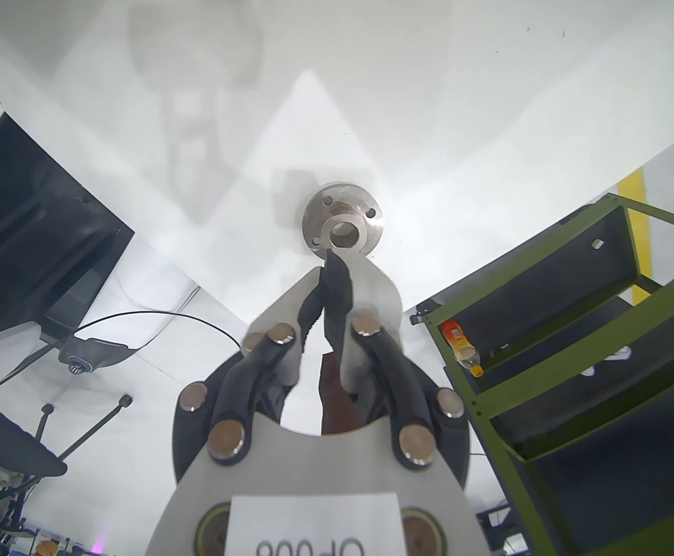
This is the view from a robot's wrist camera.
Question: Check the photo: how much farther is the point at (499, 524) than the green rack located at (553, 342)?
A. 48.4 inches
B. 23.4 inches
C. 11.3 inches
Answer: A.

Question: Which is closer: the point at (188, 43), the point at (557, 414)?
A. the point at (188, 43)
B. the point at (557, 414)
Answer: A.

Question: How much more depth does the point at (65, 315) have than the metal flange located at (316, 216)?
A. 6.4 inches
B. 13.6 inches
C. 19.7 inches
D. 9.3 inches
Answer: C.

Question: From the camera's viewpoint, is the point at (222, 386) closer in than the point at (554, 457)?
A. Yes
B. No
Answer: A.

